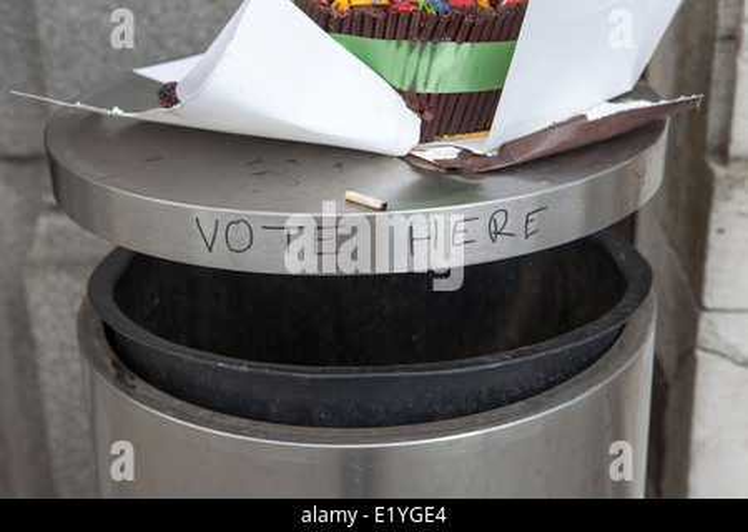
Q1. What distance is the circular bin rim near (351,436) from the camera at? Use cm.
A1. roughly 125.9 cm

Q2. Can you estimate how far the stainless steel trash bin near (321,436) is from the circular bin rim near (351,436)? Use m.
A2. roughly 0.024 m

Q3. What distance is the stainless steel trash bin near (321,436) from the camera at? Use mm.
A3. roughly 1260 mm

